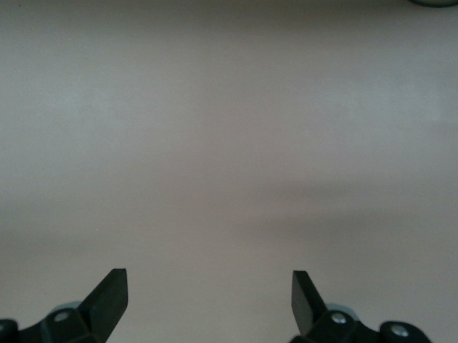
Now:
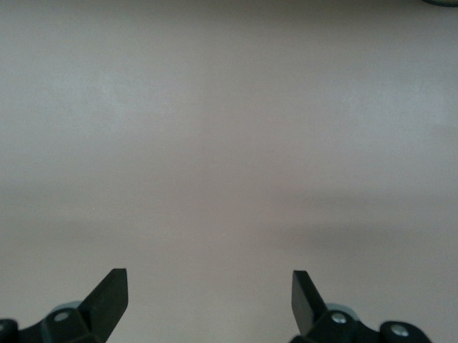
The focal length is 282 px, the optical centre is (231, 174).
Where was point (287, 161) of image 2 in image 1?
[291, 167]
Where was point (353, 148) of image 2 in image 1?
[354, 150]
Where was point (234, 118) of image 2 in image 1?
[236, 128]
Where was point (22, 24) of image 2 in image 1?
[11, 45]
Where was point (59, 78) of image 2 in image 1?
[53, 98]
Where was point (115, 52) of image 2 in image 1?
[110, 68]
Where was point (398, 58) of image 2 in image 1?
[392, 59]
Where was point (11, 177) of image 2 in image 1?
[7, 203]
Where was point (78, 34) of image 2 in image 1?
[70, 52]
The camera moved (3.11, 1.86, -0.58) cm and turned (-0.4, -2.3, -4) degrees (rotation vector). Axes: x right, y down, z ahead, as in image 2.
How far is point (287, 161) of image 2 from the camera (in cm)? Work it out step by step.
Same point in image 1: (291, 167)
Lens distortion: small
Corrected for the turn = (291, 167) rotated by (0.4, 2.3, 4) degrees = (303, 170)
Disparity in x = 303 - 287 = 16 px
Pixels from centre = 303 - 231 = 72 px
Depth = (focal length * move right - pixels from centre * move ahead) / disparity = (282 * 3.11 - 72 * (-0.58)) / 16 = (877.02 - (-41.76)) / 16 = 918.78 / 16 = 57.4 cm
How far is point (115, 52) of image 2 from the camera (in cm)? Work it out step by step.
Same point in image 1: (110, 68)
Lens distortion: small
Corrected for the turn = (110, 68) rotated by (0.4, 2.3, 4) degrees = (130, 60)
Disparity in x = 130 - 115 = 15 px
Pixels from centre = 130 - 231 = -101 px
Depth = (focal length * move right - pixels from centre * move ahead) / disparity = (282 * 3.11 - (-101) * (-0.58)) / 15 = (877.02 - 58.58) / 15 = 818.44 / 15 = 54.6 cm
